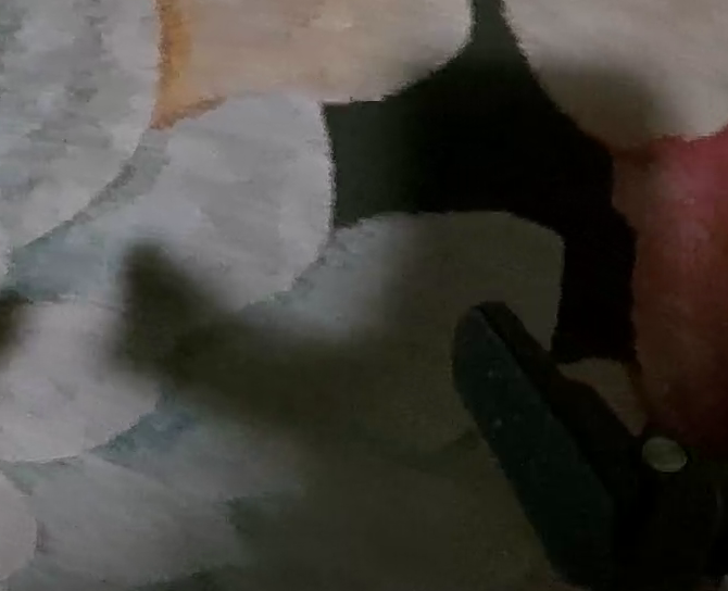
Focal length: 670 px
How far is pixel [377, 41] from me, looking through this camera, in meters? 0.184 m
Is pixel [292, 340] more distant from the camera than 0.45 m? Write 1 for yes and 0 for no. 0
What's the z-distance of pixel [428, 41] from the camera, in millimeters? 186 mm
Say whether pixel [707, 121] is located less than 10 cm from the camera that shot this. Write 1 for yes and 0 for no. 0
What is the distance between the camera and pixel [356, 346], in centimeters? 18.7 cm
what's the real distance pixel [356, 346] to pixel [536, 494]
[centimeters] 9.7 cm
